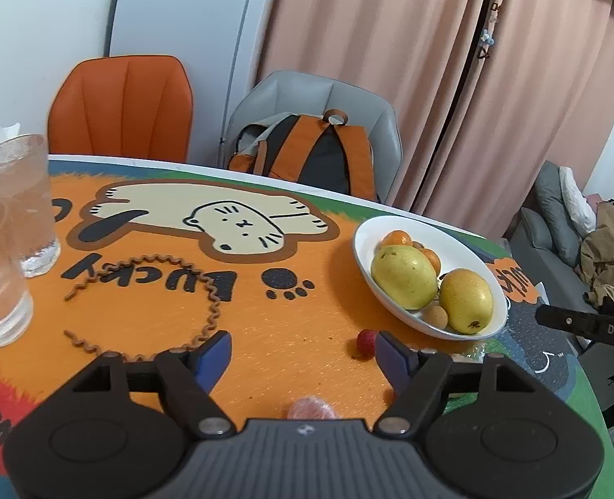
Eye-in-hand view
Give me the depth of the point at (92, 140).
75.5 centimetres
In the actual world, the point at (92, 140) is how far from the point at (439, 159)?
162.1 centimetres
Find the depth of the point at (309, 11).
111.8 centimetres
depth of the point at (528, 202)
179.7 centimetres
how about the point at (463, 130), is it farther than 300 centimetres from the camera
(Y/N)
N
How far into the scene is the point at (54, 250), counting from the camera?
23.7 centimetres
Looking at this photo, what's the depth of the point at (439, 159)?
153.6 centimetres
